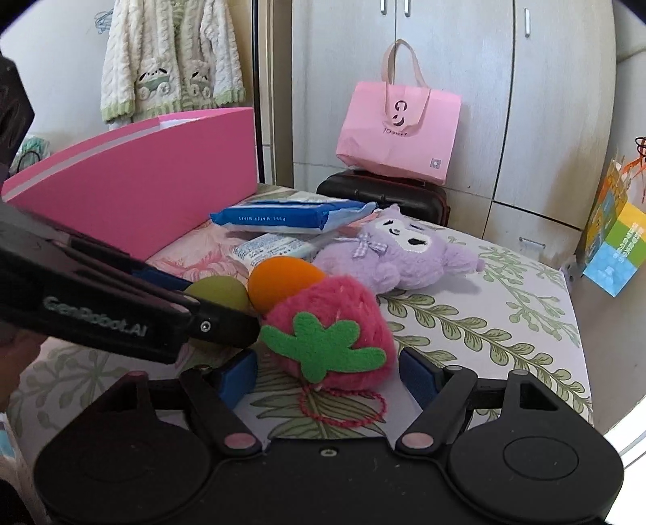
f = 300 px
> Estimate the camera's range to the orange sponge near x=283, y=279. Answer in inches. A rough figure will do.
That's 6 in.
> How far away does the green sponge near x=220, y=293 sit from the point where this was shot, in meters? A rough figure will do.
It's about 0.16 m away.
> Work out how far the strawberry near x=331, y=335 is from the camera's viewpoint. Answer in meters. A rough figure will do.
Close to 0.12 m.
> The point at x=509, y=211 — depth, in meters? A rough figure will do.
Roughly 0.81 m from the viewpoint.
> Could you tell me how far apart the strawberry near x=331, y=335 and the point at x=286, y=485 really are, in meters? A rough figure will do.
Approximately 0.08 m.
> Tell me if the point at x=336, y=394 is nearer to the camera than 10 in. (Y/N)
Y.
